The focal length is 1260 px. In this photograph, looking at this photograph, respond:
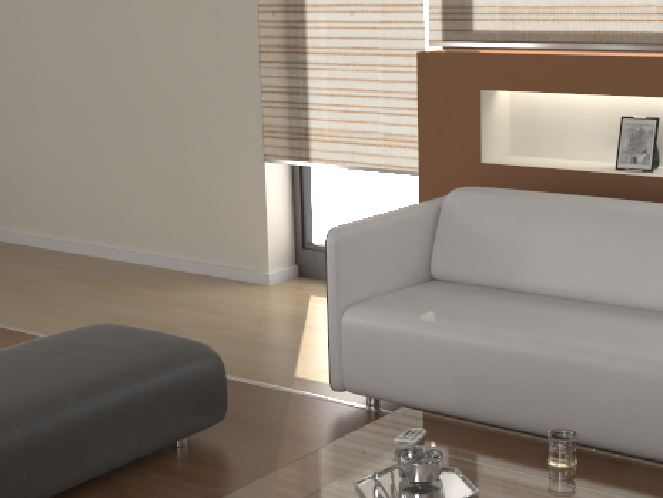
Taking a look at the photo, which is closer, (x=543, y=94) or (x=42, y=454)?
(x=42, y=454)

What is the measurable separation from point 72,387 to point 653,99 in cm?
268

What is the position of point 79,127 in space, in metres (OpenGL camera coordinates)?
(-1.41, 0.68, -7.15)

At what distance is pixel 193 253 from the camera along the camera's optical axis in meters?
6.77

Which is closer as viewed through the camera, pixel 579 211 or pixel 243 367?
pixel 579 211

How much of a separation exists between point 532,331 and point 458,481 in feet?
3.51

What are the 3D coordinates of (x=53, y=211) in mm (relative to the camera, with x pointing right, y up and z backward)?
(-1611, 218, -7418)

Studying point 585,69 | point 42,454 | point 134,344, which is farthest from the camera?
point 585,69

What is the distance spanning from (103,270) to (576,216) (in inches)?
124

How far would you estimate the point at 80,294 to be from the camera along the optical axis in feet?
20.9

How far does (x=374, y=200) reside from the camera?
247 inches

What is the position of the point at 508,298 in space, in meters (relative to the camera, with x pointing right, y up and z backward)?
(0.64, -0.18, -4.58)

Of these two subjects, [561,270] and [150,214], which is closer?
[561,270]

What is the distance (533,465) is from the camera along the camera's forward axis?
323 cm

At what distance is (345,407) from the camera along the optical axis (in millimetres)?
4612

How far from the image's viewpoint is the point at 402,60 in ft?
18.6

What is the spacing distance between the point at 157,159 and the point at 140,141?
0.49 ft

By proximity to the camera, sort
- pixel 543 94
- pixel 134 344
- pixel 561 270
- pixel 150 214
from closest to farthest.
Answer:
pixel 134 344, pixel 561 270, pixel 543 94, pixel 150 214

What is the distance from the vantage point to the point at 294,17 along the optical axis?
19.8ft

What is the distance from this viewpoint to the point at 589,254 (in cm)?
451

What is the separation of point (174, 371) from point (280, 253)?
95.8 inches

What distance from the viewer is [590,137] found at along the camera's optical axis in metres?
5.36

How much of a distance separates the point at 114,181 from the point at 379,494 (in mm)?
4278
